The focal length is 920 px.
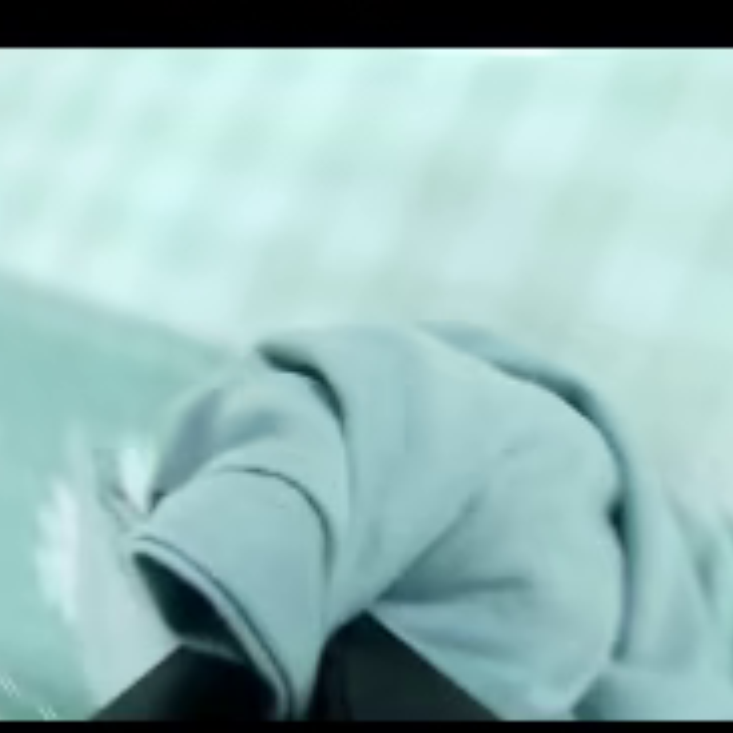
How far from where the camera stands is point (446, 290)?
0.493m

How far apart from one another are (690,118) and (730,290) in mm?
96

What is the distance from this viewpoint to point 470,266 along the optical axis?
0.493 m

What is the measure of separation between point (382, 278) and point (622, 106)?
5.86 inches

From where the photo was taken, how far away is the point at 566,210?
0.488 metres

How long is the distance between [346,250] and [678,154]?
0.174 m

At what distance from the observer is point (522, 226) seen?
493 mm

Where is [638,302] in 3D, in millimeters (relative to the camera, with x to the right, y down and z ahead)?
(129, -30, 455)

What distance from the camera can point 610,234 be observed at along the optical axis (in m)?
0.475

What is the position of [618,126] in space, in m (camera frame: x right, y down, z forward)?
(0.128, -0.122, 0.495)

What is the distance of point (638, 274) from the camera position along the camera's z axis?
46.1cm

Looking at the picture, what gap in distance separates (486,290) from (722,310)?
0.111 metres

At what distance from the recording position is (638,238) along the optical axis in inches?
18.46

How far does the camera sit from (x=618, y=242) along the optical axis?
1.547 feet

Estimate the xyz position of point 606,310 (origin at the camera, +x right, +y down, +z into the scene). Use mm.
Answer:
(115, -26, 458)

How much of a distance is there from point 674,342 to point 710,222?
2.48 inches

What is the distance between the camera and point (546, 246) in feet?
1.587
